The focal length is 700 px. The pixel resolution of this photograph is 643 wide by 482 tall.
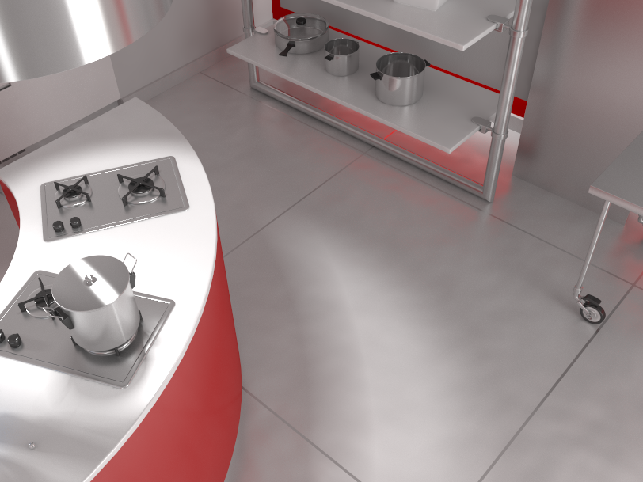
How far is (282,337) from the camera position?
2.94 m

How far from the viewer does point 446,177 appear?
3621mm

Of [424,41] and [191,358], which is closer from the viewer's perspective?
[191,358]

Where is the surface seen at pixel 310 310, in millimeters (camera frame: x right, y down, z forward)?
(-47, 302, 3046)

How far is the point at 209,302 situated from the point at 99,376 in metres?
0.38

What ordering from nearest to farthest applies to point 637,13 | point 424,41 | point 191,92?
point 637,13, point 424,41, point 191,92

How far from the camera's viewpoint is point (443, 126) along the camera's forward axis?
330 centimetres

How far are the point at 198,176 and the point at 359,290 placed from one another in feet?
3.55

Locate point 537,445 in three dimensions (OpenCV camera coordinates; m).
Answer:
(0.78, 0.74, 2.57)

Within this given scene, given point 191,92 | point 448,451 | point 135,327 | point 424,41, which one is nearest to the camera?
point 135,327

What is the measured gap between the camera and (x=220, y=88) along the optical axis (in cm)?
437

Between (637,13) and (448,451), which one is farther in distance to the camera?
(637,13)

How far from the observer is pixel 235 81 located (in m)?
4.43

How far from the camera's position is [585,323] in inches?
117

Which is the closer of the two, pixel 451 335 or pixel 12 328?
pixel 12 328

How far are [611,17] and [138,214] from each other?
2.06 metres

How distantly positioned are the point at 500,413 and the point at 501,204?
121 cm

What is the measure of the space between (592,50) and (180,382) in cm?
226

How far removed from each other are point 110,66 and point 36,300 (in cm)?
242

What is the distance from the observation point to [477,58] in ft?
11.6

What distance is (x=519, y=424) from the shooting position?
8.63 feet

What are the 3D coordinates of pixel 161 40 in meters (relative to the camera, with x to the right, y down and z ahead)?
(-0.96, -1.20, 4.18)

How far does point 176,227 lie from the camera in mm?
2143
